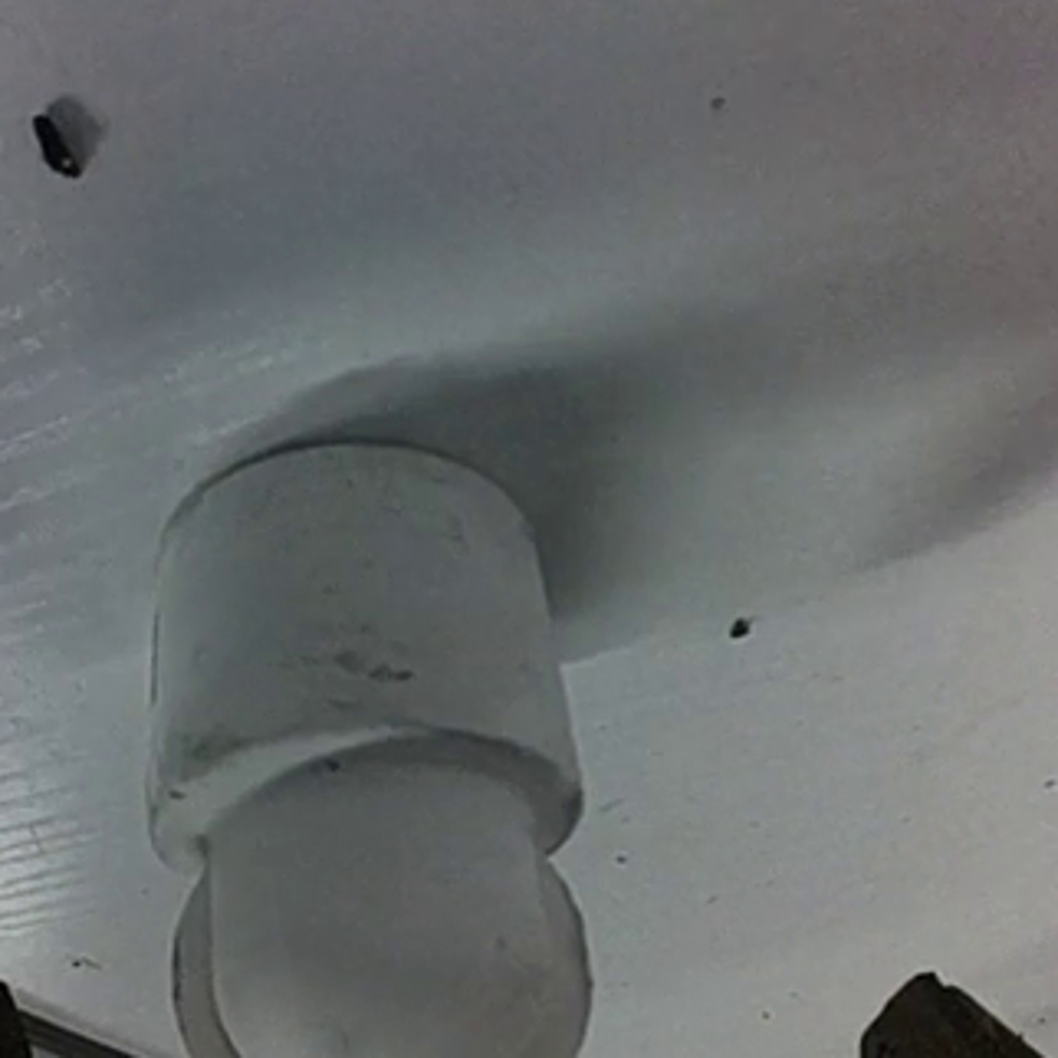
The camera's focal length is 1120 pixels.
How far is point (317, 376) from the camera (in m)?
0.091
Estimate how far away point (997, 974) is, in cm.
29.4
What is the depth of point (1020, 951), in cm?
27.6
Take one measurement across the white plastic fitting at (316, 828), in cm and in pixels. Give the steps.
Physical size ≈ 3.5 cm
Edge pixels: (152, 837), (576, 816)
Apparent size = √((576 - 152)² + (837 - 816)²) = 425 px
